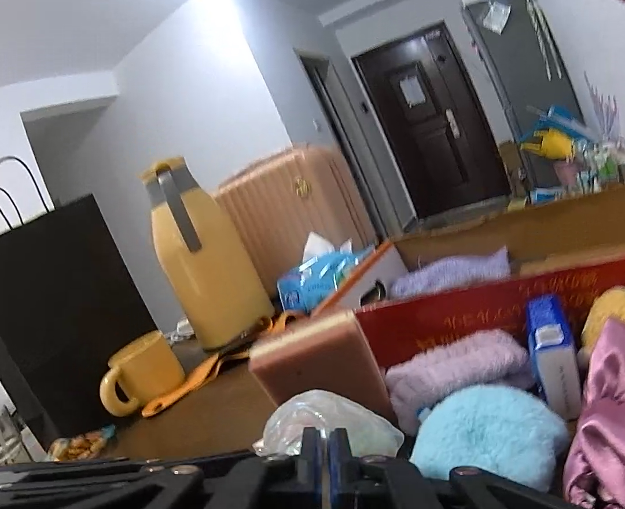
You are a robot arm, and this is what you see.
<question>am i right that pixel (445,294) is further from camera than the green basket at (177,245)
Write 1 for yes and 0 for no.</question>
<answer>There isn't a green basket in this view.</answer>
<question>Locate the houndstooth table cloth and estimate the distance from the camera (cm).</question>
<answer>This photo doesn't show any houndstooth table cloth.</answer>
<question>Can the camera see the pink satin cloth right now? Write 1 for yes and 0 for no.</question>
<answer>1</answer>
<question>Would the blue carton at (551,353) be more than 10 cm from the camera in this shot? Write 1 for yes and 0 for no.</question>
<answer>1</answer>
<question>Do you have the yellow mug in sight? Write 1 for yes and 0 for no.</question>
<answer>1</answer>
